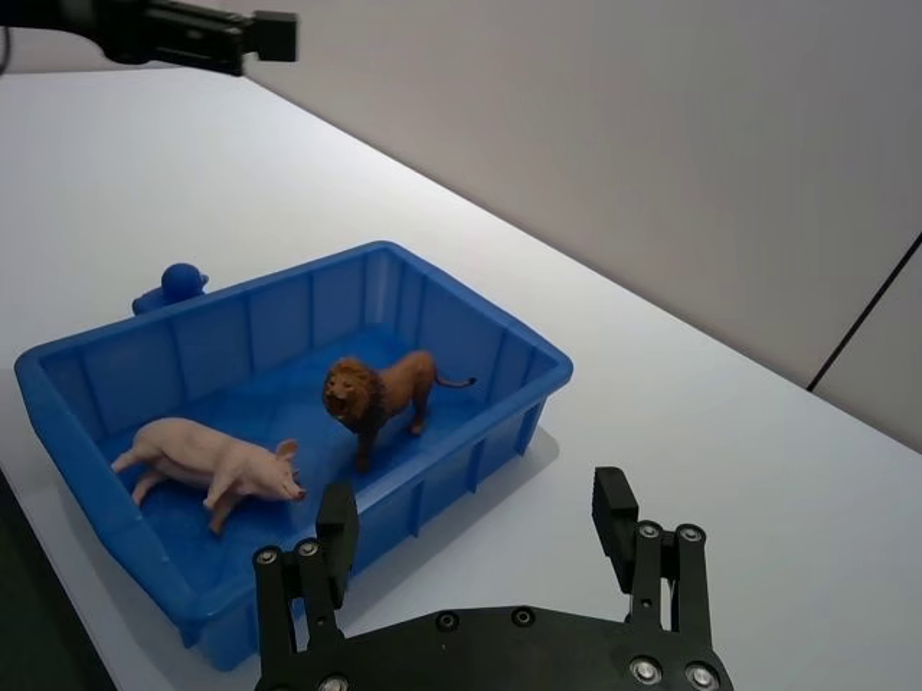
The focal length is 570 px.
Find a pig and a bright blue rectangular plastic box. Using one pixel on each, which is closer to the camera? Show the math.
Pig: at (180, 449), depth ≈ 28.7 cm
Bright blue rectangular plastic box: at (235, 359), depth ≈ 36.3 cm
Comparison: 28.7 < 36.3
Closer to the camera: pig
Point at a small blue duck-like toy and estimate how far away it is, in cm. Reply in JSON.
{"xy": [183, 281], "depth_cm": 39.7}
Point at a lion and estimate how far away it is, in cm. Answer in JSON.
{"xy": [363, 396], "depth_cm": 29.8}
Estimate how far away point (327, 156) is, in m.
0.701
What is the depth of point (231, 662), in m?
0.243
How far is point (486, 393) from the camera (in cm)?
39.5
